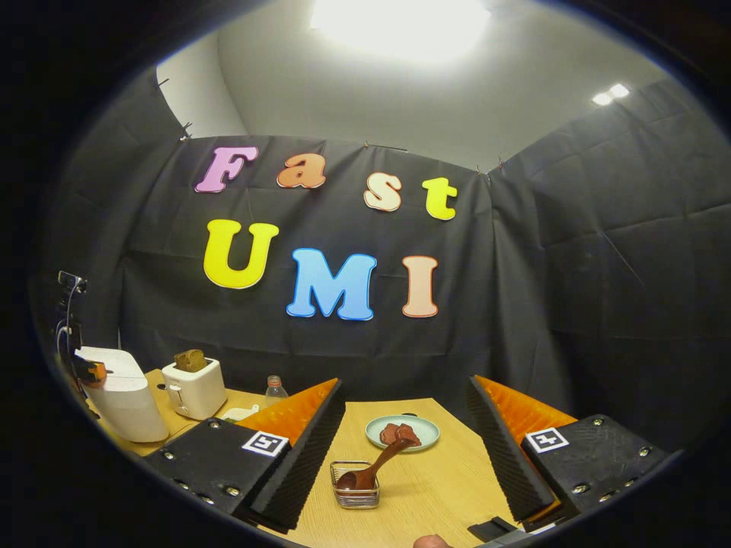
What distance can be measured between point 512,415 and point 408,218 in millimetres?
1210

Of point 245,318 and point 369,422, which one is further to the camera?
point 245,318

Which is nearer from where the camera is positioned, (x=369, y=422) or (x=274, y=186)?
(x=369, y=422)

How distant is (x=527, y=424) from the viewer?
69 mm

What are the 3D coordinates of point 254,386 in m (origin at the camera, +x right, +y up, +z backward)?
(-0.508, -0.543, -0.891)

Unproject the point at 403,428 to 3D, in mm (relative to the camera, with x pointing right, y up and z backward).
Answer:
(85, -477, -536)

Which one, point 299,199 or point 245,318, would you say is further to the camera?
point 299,199

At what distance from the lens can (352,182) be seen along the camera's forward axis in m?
1.184

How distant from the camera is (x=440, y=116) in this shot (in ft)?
6.201

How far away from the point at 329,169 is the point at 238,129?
2.546 metres

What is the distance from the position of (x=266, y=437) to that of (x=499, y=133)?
2813 millimetres

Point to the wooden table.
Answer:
[440,486]

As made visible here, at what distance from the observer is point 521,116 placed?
5.149 feet

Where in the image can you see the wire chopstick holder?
(358,499)

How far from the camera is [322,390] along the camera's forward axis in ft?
0.433

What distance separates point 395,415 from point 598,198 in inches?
41.86

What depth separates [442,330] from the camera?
1077mm

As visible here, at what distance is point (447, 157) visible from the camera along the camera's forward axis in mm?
2287

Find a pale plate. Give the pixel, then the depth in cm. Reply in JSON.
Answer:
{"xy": [429, 434], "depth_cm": 50.2}

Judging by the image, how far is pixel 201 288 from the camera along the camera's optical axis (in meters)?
0.912
